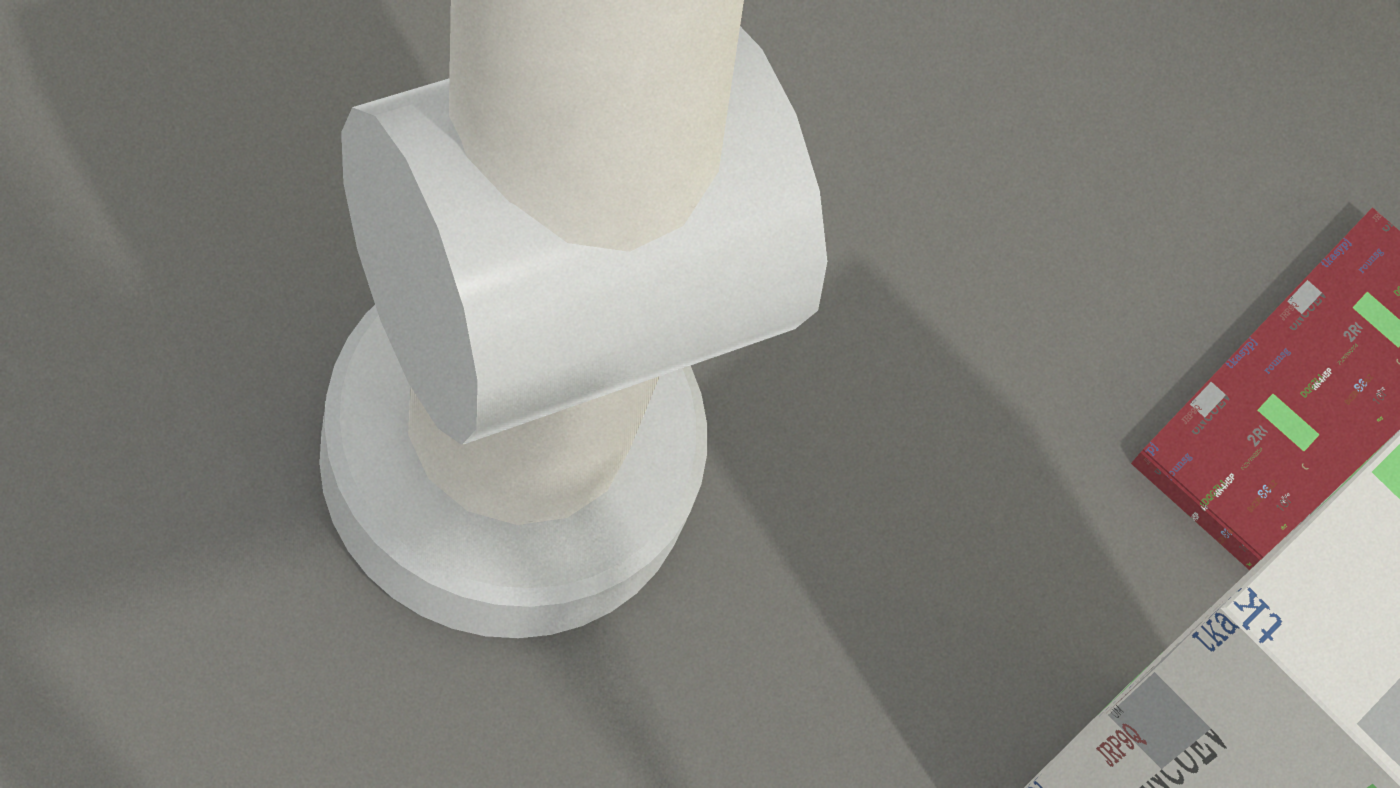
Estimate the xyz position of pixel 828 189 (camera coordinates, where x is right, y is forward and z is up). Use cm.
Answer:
(4.1, 83.7, 6.6)

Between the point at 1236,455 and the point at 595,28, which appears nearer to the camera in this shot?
the point at 595,28

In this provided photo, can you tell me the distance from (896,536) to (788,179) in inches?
8.10

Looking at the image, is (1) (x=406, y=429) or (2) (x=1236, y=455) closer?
(1) (x=406, y=429)

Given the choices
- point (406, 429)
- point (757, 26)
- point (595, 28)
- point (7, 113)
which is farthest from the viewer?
point (757, 26)

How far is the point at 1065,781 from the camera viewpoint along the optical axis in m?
0.686

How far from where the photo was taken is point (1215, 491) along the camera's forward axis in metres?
0.806

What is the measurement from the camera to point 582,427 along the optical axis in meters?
0.675

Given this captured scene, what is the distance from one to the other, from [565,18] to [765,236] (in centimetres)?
9.7

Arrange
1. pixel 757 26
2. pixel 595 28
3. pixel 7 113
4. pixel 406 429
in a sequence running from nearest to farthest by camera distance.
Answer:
pixel 595 28 → pixel 406 429 → pixel 7 113 → pixel 757 26

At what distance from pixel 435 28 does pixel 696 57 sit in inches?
11.64

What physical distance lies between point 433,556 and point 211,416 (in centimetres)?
9.0

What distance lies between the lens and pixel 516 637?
0.750 meters

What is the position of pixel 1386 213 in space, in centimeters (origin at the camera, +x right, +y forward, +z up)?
(23.1, 87.3, 6.1)

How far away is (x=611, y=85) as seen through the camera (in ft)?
1.809

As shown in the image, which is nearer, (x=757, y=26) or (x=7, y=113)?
(x=7, y=113)

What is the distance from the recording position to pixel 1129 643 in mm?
790

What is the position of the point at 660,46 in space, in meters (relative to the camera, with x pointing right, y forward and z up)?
(-0.008, 0.545, 0.073)

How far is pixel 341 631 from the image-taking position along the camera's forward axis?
74.6 centimetres

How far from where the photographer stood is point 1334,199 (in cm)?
87.2

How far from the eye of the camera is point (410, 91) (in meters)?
0.621

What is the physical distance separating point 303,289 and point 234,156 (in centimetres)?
5.0

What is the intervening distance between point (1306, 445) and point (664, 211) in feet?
1.004
